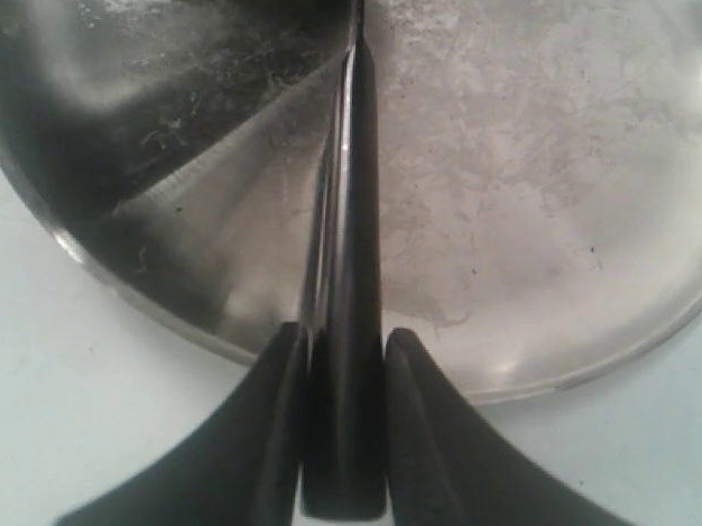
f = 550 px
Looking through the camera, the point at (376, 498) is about 0.103 m away.
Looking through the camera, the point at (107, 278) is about 0.135 m away.
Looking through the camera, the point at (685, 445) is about 0.157 m away.
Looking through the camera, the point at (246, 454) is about 0.073 m away.
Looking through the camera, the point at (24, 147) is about 0.143 m away.
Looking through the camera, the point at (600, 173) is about 0.178 m away.
